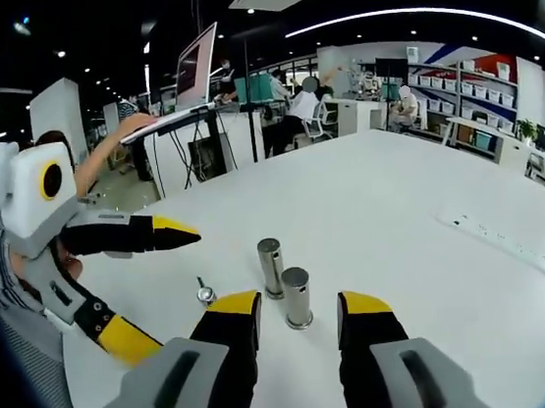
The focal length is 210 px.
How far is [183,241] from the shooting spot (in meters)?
0.178

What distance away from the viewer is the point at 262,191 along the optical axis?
40.2 centimetres

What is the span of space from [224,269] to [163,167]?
174.0cm

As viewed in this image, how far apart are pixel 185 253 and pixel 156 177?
1.695m

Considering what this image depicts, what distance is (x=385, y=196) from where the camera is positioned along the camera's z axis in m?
0.334

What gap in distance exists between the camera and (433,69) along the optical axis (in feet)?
9.947

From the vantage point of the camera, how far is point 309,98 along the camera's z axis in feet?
7.424

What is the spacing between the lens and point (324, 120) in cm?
313.0

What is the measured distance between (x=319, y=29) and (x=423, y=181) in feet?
20.244

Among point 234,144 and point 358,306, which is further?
point 234,144

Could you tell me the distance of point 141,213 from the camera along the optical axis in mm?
378

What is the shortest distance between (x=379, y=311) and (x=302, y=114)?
8.121 ft

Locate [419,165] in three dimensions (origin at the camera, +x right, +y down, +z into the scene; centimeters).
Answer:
(39.4, -10.5, 45.0)

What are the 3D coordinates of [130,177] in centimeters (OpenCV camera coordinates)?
(-259.0, -47.3, 309.7)

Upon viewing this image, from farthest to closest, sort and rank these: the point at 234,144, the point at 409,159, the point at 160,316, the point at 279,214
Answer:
the point at 234,144 > the point at 409,159 > the point at 279,214 > the point at 160,316

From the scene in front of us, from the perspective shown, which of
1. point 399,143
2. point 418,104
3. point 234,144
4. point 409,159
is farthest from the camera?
point 418,104

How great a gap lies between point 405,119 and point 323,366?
169.79 inches

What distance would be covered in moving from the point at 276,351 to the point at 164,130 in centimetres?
58.0

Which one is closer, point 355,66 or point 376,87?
point 376,87

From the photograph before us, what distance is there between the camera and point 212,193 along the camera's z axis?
41.9 centimetres

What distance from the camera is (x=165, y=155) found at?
1631 mm

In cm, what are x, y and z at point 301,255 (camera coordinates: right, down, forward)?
(3.5, 6.2, 24.3)

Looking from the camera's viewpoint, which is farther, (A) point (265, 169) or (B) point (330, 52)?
(B) point (330, 52)
